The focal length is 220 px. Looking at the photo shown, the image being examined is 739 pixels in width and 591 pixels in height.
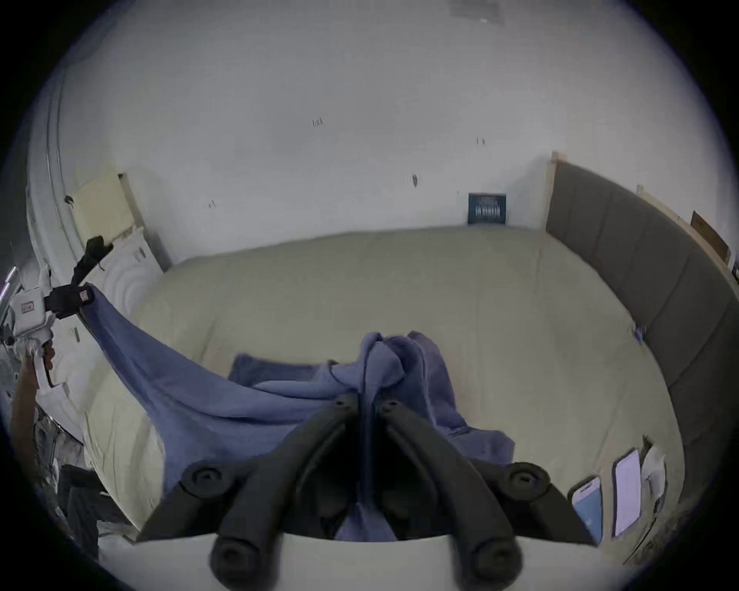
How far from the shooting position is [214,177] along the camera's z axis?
76.6 cm

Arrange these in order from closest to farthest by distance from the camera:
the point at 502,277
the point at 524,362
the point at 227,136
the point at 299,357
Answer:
the point at 524,362, the point at 299,357, the point at 502,277, the point at 227,136

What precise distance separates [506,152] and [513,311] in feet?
2.22

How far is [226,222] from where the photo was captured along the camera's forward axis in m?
0.92

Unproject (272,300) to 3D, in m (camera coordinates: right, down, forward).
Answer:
(-0.279, 0.012, 0.589)

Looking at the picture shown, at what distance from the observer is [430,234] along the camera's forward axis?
776 millimetres

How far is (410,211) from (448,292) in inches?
18.99

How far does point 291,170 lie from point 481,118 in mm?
781

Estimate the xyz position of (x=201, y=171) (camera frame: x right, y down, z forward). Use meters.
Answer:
(-0.816, -0.605, 0.738)

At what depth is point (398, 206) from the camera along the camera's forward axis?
84.6 centimetres

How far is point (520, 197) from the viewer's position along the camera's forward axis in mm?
741

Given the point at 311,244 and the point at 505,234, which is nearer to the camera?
the point at 505,234

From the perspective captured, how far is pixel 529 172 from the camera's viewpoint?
661mm

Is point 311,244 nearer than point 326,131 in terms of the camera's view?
No

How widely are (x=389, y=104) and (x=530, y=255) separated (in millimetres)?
716

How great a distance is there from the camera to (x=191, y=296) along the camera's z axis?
0.68m

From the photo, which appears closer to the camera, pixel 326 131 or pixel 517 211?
pixel 326 131

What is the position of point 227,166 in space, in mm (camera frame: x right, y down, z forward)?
(-642, -587, 736)

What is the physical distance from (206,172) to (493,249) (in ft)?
4.17

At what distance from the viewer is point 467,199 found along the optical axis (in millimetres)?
791

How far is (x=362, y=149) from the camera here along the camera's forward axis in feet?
2.31

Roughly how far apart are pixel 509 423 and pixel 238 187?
1.21m

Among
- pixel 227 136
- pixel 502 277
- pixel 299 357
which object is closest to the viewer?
pixel 299 357
